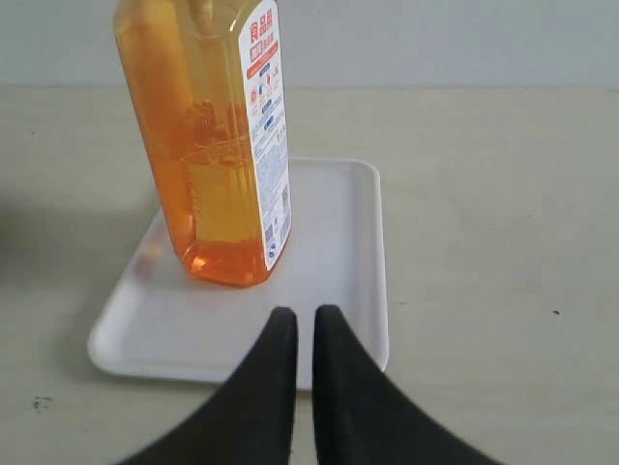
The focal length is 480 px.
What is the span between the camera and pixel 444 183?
0.465 metres

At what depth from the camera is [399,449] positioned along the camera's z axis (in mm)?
65

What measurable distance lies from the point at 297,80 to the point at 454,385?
0.471 meters

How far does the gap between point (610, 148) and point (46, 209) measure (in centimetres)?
56.8

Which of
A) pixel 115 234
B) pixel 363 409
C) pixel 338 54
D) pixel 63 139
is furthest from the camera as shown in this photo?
pixel 338 54

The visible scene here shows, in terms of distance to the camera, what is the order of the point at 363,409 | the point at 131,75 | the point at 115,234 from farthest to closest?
the point at 115,234 → the point at 131,75 → the point at 363,409

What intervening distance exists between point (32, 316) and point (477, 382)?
30.2 cm

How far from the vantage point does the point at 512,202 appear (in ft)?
1.435

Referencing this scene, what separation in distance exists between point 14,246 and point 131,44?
0.778 ft

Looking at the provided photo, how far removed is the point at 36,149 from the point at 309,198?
316 mm

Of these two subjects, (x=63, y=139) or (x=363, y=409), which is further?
(x=63, y=139)

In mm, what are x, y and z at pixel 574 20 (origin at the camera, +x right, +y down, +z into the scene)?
(325, -234, 588)

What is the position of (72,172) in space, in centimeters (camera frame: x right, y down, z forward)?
(-24.0, -4.0, 48.9)

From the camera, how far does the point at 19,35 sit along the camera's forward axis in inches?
24.87

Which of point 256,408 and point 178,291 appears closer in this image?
point 256,408

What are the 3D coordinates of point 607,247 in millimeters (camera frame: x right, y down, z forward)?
(242, 28, 388)

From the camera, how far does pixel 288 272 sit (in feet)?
1.209

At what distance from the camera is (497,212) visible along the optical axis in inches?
16.77

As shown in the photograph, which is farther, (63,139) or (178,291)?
(63,139)

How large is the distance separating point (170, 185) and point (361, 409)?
0.859 ft

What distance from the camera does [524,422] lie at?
0.273 meters

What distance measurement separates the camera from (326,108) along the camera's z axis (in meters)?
0.601

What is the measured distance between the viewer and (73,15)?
24.15 inches
